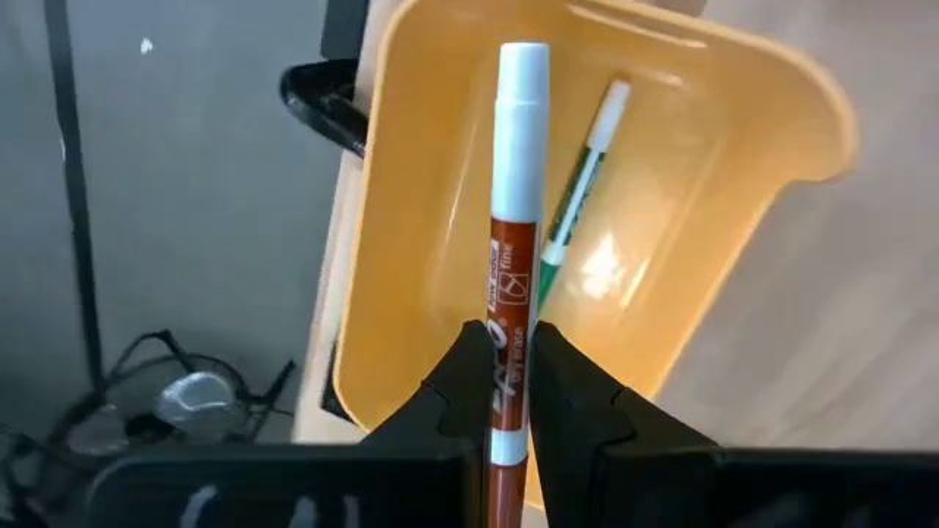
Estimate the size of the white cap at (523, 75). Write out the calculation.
Real size ≈ 1.0 cm
Opposite edges: (523, 43), (523, 103)
Size in pixels = 103 - 43 = 60 px
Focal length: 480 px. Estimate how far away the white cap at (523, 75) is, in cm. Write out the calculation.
Depth = focal length * real size / size in pixels = 480 * 1.0 / 60 = 8.0 cm
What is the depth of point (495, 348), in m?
0.096
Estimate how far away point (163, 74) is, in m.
1.324
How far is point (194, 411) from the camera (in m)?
1.511
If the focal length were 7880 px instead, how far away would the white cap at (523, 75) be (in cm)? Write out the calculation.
Depth = focal length * real size / size in pixels = 7880 * 1.0 / 60 = 131.3 cm
